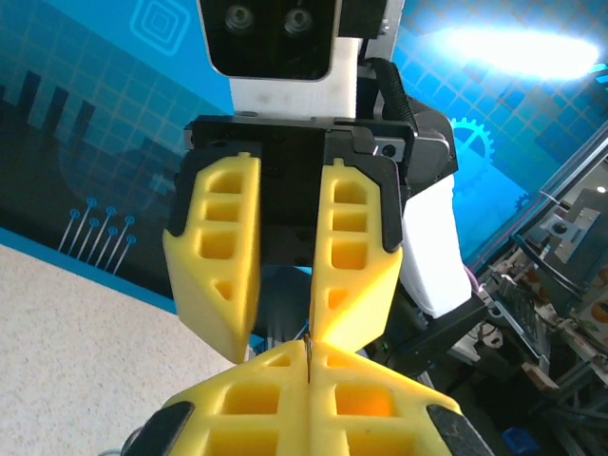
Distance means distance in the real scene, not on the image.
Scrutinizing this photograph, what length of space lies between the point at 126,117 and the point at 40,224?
0.936ft

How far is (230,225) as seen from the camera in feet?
0.359

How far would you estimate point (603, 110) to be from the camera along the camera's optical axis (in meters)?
0.681

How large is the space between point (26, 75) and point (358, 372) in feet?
2.397

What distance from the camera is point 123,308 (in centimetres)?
69.7

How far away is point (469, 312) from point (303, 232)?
0.951 feet

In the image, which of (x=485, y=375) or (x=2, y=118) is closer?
(x=2, y=118)

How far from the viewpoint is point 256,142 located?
13.4cm

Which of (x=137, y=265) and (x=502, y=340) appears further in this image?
(x=502, y=340)

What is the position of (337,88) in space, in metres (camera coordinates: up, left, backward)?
(0.056, -0.014, -0.150)

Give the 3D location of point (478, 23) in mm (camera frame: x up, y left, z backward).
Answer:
(331, -283, -593)

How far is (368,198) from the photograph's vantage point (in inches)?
4.68

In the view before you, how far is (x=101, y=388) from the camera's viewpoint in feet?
1.824

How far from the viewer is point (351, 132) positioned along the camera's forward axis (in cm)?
14.0

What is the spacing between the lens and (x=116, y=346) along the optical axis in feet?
2.055

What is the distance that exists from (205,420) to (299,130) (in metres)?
0.108

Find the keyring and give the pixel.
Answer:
[309, 350]

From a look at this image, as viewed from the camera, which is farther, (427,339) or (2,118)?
(2,118)
